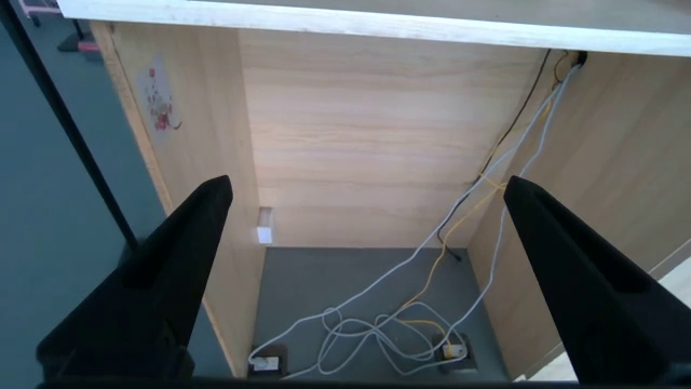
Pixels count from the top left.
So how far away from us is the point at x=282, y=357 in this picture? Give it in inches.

Roughly 40.5 in.

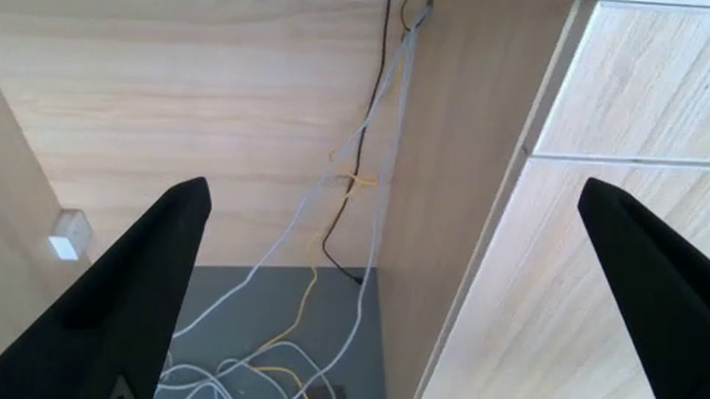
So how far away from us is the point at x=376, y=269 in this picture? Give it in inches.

Roughly 48.9 in.

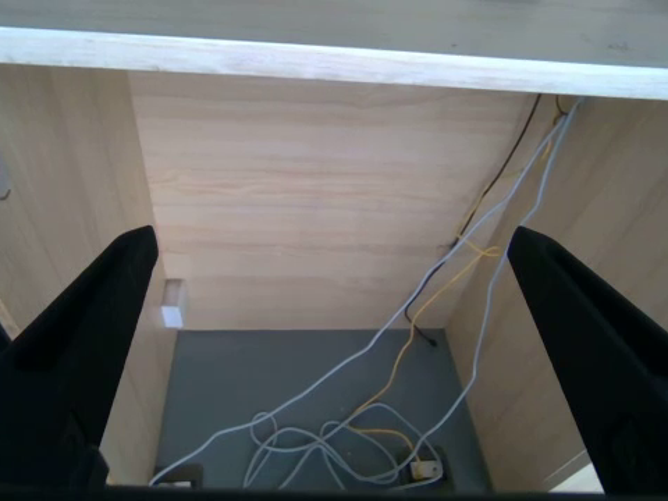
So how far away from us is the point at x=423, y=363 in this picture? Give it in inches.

Roughly 46.7 in.

